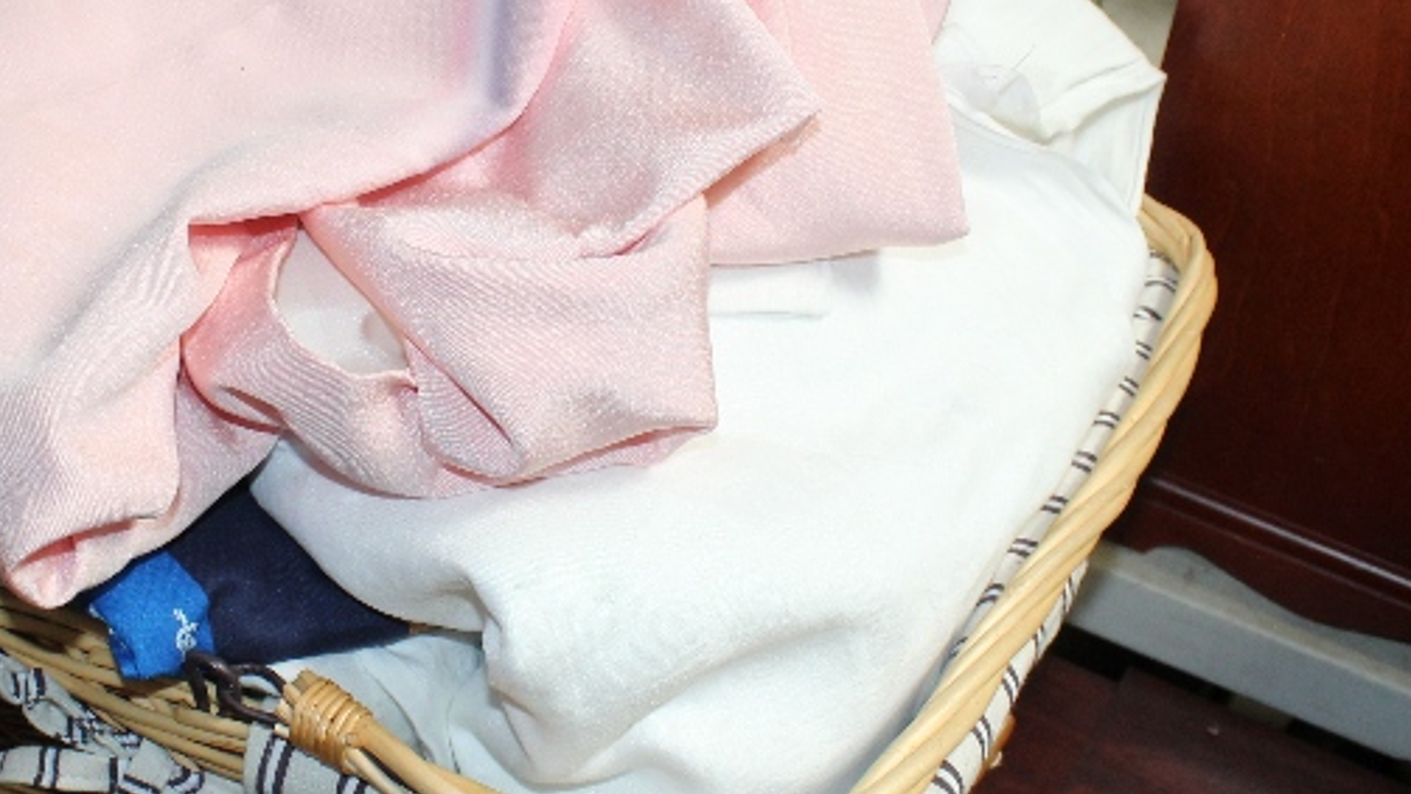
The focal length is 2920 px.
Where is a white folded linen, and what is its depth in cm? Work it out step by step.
Pixel: (800, 464)
Endpoints: (472, 775), (1154, 77)
Size in pixels = sqrt((1154 - 472)^2 + (775 - 77)^2) = 976 px
Physical size: about 27.4 cm
Depth = focal length * physical size / size in pixels = 2920 * 27.4 / 976 = 82.0 cm
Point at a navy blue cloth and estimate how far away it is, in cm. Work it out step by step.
Pixel: (231, 599)
Endpoints: (88, 599), (405, 624)
Size in pixels = sqrt((405 - 88)^2 + (624 - 599)^2) = 318 px
Physical size: about 9.1 cm
Depth = focal length * physical size / size in pixels = 2920 * 9.1 / 318 = 83.6 cm
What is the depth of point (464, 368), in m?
0.770
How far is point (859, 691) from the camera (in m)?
0.803
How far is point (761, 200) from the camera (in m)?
0.845
